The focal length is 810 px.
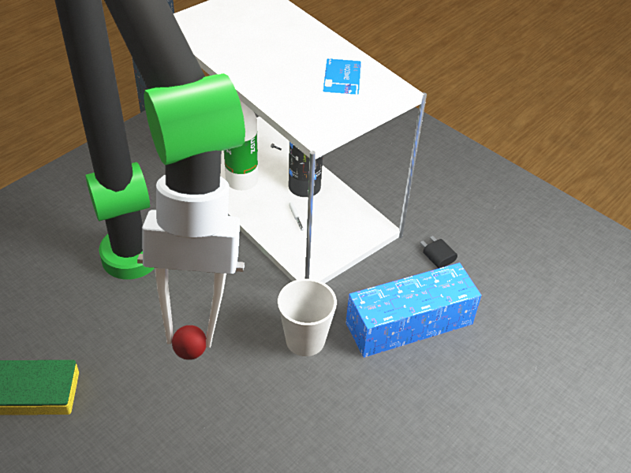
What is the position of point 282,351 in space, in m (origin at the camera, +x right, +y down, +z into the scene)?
(-0.050, 0.177, 1.240)

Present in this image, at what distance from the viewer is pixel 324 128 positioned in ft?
3.70

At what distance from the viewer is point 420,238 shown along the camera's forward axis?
55.63 inches

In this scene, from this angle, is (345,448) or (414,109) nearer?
(345,448)

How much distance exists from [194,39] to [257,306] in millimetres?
435

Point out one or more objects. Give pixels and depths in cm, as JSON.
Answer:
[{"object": "ball", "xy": [188, 342], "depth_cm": 90.3}, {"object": "box", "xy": [412, 309], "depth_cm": 121.0}, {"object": "cup", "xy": [306, 309], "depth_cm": 124.9}, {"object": "charger", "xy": [439, 252], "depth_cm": 136.0}]

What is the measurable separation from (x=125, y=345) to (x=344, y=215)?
44.1 centimetres

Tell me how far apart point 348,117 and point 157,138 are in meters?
0.42

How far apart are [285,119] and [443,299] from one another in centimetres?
36.4

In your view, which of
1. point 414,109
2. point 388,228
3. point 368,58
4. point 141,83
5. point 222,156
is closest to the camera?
point 368,58

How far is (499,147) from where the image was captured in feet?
9.29

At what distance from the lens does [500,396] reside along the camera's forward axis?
119.9 cm

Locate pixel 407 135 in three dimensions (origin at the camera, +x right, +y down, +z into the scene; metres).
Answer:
(0.183, -0.200, 1.602)

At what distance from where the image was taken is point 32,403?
3.697ft

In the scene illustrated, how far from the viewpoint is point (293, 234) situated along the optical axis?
4.554 feet

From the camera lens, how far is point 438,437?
1.15 m

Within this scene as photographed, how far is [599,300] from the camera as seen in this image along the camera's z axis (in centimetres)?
133.1

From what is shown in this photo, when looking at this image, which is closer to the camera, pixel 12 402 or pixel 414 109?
pixel 12 402
